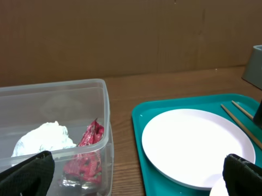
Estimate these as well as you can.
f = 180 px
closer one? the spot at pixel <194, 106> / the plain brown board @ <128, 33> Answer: The spot at pixel <194, 106>
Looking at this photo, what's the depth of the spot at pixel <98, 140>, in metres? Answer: 0.324 m
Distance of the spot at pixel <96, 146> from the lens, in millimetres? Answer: 192 mm
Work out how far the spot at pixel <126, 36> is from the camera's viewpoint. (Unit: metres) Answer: 0.554 m
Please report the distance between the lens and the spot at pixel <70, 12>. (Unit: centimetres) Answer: 50.7 cm
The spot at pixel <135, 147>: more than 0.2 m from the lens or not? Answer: Yes
